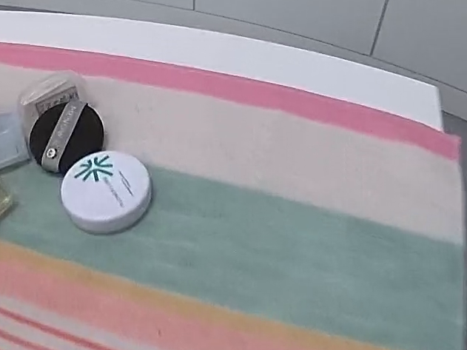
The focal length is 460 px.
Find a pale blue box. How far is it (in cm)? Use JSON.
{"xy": [6, 139], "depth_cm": 30.1}
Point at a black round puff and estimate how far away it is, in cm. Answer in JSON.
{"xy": [65, 132], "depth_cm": 29.4}
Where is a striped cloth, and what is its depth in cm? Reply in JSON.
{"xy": [250, 283], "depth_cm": 25.7}
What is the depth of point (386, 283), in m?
0.258
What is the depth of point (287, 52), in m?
0.382
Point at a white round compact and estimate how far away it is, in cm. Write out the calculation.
Pixel: (106, 192)
Edge pixels: (62, 206), (151, 179)
Size in pixels = √((151 - 62)² + (206 - 179)²) = 93 px
Actual size ≈ 5.7 cm
Depth = focal length × actual size / size in pixels = 460 × 5.7 / 93 = 28.2 cm
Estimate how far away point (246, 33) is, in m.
1.094
